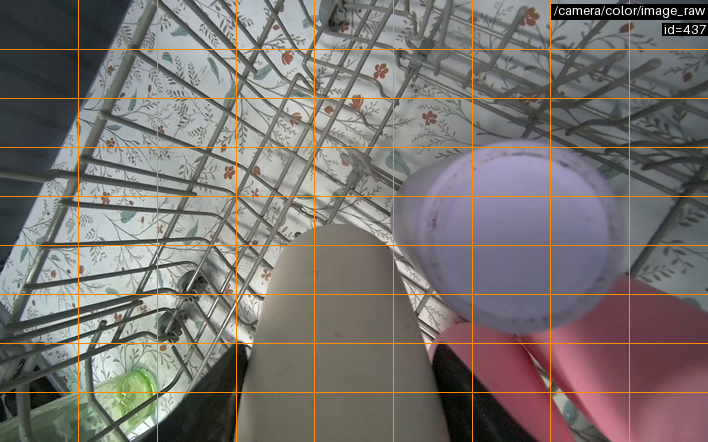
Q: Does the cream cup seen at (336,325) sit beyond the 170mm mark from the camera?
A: No.
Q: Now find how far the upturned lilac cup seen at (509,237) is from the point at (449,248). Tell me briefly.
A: Straight line: 19mm.
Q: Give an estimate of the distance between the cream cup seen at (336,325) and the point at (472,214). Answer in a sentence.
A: They're about 56mm apart.
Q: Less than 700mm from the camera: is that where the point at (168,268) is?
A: Yes.
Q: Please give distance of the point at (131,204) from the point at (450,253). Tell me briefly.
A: roughly 425mm
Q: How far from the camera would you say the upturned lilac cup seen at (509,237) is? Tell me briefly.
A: Approximately 81mm.
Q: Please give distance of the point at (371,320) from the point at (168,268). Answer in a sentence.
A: They're about 341mm apart.
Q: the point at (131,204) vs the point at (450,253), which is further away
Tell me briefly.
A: The point at (131,204), by depth.
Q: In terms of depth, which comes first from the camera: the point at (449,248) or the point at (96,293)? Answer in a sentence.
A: The point at (449,248) is closer.
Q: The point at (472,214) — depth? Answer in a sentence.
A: The camera is 83mm from the point at (472,214).
